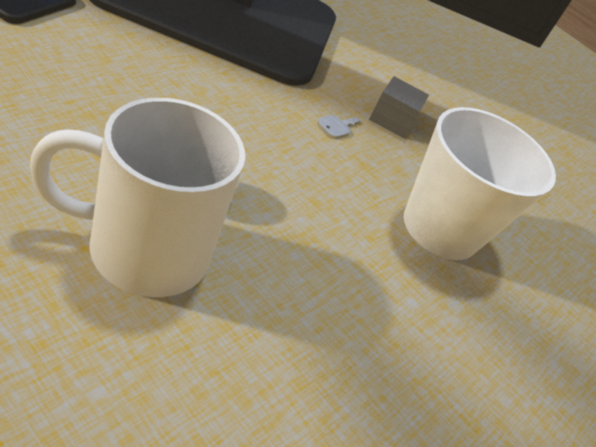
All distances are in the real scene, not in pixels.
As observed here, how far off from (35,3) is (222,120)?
264mm

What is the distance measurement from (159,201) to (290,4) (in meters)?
0.407

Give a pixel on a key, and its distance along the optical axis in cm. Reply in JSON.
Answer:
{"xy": [336, 126], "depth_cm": 54.5}

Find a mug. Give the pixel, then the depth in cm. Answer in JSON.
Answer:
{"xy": [144, 212], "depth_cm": 32.3}

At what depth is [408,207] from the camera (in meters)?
0.484

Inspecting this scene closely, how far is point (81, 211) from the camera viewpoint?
0.368 meters

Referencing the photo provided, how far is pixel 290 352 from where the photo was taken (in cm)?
37.6

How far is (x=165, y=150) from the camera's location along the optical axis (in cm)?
38.3

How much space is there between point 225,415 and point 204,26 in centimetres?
37.1

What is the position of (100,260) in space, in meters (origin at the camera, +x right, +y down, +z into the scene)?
(-0.114, 0.021, 0.366)

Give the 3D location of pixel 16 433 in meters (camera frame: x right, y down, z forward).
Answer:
(-0.132, 0.098, 0.297)

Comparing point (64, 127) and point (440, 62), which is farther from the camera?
point (440, 62)

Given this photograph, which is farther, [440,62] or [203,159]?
[440,62]

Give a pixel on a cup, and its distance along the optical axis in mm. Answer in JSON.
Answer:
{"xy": [464, 199], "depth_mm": 427}

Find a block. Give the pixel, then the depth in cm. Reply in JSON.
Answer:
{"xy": [398, 106], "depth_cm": 55.5}

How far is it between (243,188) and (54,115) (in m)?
0.143

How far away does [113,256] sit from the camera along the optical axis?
354mm

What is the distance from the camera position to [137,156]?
1.240 feet

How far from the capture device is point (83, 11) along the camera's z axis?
1.797ft

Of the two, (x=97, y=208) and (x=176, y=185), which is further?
(x=176, y=185)

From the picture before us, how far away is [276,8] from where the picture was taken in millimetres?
641
